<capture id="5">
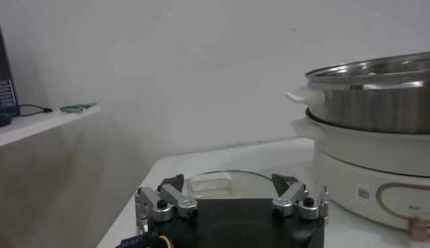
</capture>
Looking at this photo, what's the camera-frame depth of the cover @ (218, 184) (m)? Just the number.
0.424
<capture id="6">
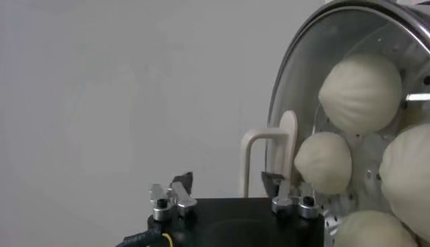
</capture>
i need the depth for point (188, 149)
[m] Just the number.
0.511
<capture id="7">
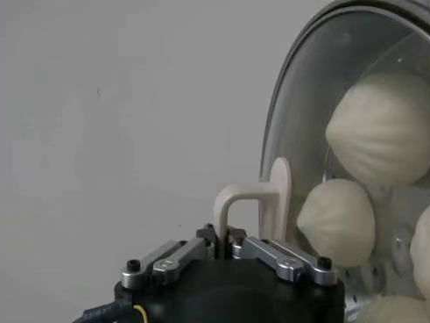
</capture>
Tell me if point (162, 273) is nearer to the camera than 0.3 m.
yep
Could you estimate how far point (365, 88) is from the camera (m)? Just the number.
0.197
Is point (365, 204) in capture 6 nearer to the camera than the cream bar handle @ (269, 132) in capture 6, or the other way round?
cream bar handle @ (269, 132) in capture 6
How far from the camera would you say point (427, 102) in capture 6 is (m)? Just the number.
0.175
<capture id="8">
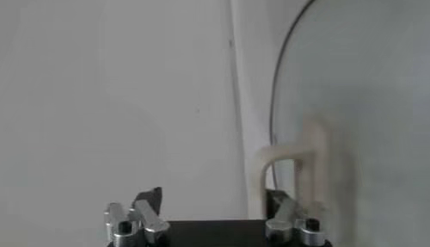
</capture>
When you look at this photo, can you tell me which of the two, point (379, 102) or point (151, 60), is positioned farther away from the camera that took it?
point (151, 60)
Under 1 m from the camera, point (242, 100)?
yep
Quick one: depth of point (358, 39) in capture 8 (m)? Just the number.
0.189
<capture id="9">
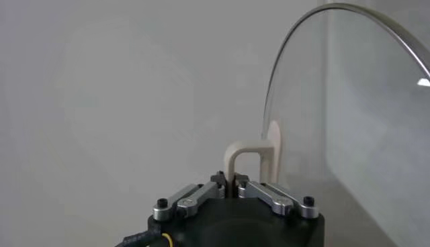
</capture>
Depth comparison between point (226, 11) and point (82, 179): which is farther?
point (82, 179)
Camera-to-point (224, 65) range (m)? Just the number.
0.530
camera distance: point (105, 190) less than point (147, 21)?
nope
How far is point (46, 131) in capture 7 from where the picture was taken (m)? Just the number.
0.473
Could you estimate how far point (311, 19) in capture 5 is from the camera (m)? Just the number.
0.614
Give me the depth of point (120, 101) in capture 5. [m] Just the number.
0.723
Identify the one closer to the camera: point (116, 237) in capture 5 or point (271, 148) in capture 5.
point (116, 237) in capture 5
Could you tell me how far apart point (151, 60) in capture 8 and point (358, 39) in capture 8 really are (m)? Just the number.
0.351
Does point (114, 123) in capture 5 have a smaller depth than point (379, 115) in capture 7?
nope
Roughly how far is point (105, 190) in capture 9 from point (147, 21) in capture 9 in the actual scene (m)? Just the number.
0.492
